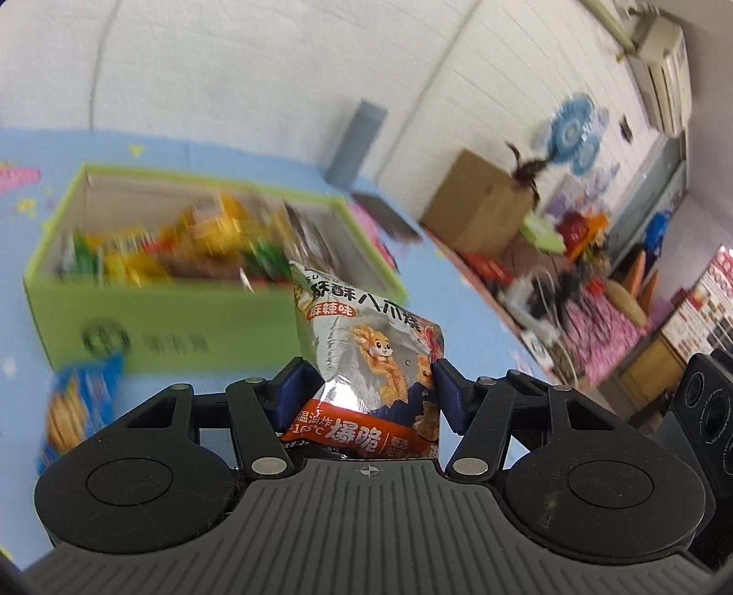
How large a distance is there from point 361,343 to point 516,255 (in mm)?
939

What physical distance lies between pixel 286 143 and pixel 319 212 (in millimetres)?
365

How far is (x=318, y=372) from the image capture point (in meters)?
0.123

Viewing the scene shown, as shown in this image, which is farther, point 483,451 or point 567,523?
point 483,451

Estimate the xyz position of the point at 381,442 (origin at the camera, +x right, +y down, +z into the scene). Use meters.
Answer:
(0.003, 0.055, 0.113)

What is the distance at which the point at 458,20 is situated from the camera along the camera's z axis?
585mm

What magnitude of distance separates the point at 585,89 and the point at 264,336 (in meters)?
1.325

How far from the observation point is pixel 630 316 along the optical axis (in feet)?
5.151

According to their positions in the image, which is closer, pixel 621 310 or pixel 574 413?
pixel 574 413

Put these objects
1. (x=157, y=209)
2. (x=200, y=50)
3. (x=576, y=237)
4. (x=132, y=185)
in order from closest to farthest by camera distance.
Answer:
(x=132, y=185) < (x=157, y=209) < (x=200, y=50) < (x=576, y=237)

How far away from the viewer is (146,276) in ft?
0.706

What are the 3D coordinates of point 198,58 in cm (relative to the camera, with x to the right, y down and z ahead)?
(-30.5, -39.8, 43.6)

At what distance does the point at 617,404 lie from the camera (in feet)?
6.808

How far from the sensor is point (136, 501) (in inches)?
1.68

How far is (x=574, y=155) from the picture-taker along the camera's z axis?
3.823ft

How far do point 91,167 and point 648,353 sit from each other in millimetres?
3009

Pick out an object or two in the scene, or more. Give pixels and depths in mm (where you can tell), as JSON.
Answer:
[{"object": "silver-and-orange snack bag", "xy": [367, 362], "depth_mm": 130}, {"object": "blue snack packet", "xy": [78, 403]}]

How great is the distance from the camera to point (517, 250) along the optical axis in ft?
3.220
